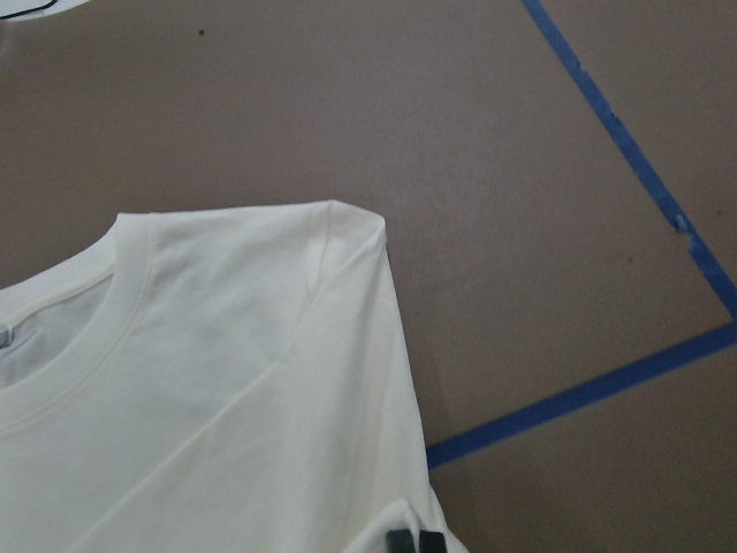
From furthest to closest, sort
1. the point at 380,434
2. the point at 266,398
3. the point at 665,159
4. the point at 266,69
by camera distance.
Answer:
the point at 266,69, the point at 665,159, the point at 266,398, the point at 380,434

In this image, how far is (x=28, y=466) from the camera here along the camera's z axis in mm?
280

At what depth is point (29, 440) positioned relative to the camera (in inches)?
11.22

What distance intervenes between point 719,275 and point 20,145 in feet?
1.436

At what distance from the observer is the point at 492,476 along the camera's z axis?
0.249 m

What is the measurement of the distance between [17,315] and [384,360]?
0.221 meters

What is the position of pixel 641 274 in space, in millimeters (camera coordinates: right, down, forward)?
(140, 0, 275)

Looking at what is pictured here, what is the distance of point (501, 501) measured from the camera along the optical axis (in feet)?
0.802

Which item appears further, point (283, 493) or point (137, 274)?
point (137, 274)

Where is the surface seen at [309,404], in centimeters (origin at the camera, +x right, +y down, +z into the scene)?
(-3.1, 6.6, 26.9)

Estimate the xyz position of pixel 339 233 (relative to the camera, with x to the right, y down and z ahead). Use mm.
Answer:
(-18, -24, 307)

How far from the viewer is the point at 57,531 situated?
0.866 ft

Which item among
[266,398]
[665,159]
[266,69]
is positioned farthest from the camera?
[266,69]

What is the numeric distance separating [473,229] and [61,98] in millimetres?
305

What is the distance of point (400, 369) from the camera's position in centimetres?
26.8

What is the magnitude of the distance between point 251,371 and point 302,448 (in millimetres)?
51

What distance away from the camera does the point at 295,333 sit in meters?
0.288

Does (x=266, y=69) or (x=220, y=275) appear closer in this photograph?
(x=220, y=275)

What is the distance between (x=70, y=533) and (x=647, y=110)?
38.6cm

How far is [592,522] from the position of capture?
0.776 ft

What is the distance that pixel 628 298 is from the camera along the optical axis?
0.271 metres

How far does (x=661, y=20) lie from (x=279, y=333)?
0.996 feet
